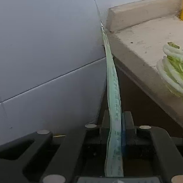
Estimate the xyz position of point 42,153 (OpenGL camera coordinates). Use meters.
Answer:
(-0.021, -0.026, -0.086)

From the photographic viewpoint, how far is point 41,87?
0.371 m

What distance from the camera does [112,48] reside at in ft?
1.230

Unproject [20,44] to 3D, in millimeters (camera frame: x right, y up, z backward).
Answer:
(-97, 61, -282)

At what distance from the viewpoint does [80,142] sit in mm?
92

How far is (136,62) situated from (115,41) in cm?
5.5

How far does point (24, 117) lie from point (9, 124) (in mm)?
33

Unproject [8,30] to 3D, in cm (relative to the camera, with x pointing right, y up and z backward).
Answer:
(-10.6, 7.3, -25.3)

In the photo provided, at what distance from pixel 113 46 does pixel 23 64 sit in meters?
0.157

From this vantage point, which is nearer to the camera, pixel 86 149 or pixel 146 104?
pixel 86 149

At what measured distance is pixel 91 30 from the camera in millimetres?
347

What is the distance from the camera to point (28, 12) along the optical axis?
0.253m

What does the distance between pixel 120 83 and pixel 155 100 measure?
0.097 m

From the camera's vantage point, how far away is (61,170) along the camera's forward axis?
69mm

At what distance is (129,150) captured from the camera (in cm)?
9.8

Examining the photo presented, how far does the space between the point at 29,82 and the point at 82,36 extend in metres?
0.114

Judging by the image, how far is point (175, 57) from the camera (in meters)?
0.185

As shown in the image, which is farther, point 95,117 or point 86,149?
point 95,117

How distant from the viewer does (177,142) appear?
96mm

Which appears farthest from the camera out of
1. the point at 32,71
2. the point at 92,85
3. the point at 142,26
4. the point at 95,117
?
the point at 95,117

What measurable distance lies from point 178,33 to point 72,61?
207 mm

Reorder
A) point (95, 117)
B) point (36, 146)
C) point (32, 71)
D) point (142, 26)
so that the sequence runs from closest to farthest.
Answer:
1. point (36, 146)
2. point (32, 71)
3. point (142, 26)
4. point (95, 117)

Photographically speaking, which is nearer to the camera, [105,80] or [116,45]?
[116,45]
